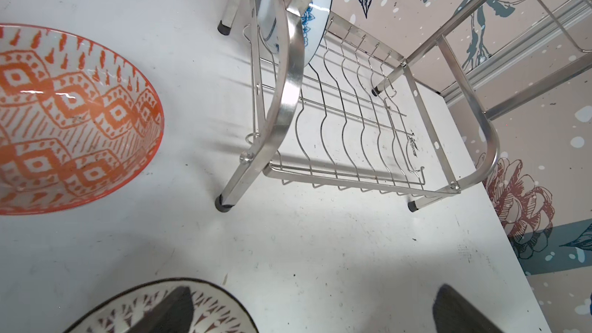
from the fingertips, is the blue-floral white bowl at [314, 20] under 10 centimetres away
no
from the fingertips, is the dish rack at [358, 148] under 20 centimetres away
no
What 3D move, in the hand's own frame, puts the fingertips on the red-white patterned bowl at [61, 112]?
18.2 centimetres to the left, 3.1 centimetres up, 11.8 centimetres forward
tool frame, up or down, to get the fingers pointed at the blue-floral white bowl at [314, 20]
up
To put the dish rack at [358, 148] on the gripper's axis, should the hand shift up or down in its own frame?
down
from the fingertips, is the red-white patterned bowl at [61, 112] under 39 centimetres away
yes
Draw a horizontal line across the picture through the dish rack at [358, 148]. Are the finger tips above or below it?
below
